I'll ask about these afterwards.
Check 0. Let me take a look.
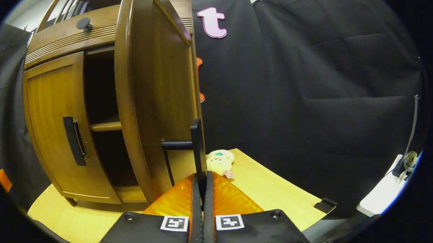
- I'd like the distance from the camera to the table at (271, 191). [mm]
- 574mm.
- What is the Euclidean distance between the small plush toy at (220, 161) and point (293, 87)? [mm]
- 684mm.
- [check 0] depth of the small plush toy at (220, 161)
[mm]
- 791mm.
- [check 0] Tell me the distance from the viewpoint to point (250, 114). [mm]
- 1061mm.
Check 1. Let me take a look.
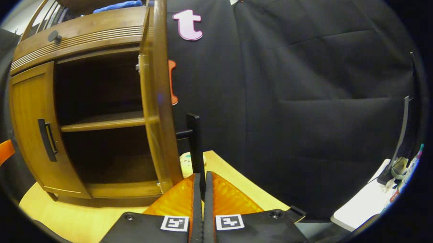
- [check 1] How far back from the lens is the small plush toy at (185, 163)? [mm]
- 787mm.
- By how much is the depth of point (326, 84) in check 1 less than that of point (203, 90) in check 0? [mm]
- 372mm.
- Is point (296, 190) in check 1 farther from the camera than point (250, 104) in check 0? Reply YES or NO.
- NO.
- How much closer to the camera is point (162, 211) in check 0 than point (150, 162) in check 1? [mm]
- 668mm.
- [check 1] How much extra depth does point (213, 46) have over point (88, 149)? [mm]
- 319mm.
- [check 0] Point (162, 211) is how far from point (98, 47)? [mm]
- 425mm.
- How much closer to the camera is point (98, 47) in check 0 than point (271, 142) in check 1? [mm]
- 677mm.
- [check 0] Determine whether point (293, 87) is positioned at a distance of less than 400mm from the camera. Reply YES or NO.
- NO.
